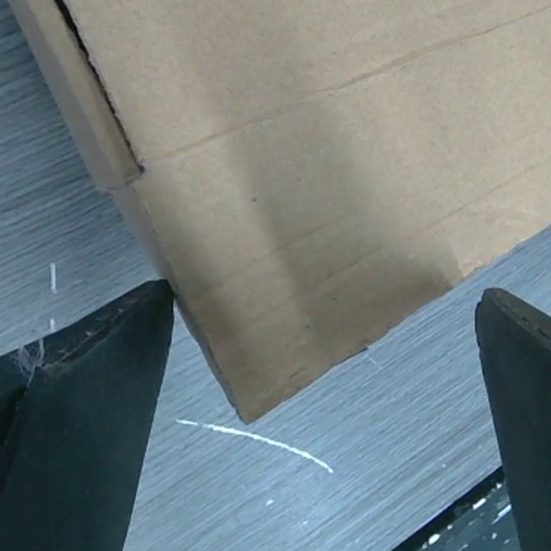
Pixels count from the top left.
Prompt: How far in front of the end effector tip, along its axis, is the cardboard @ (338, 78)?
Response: The approach depth from the fingertips to the cardboard @ (338, 78) is about 3.3 centimeters.

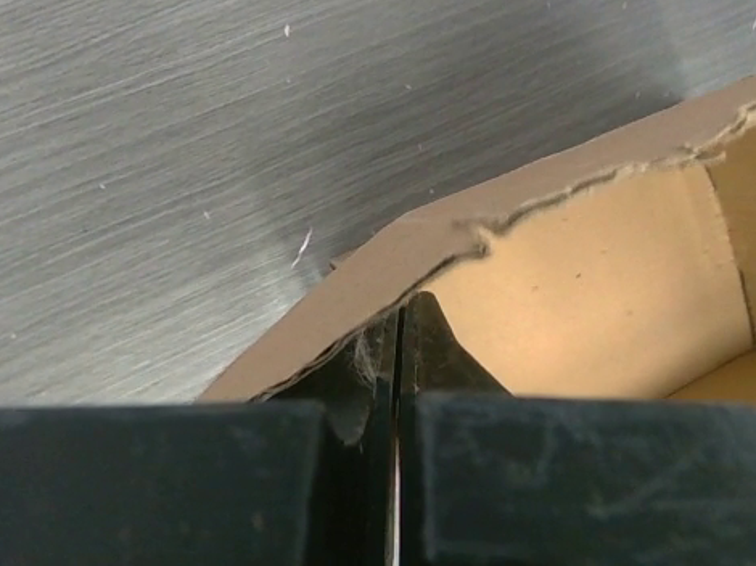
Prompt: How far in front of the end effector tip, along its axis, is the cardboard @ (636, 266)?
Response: The approach depth from the fingertips to the cardboard @ (636, 266) is about 15.5 centimeters.

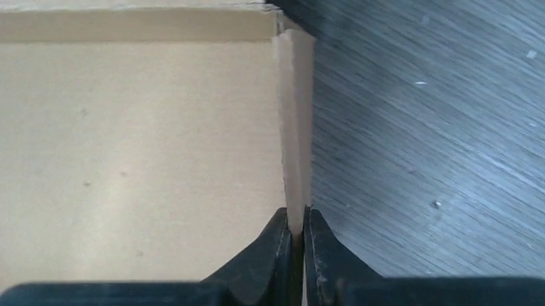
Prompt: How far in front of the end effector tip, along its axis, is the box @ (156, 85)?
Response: The approach depth from the fingertips to the box @ (156, 85) is about 6.3 centimeters.

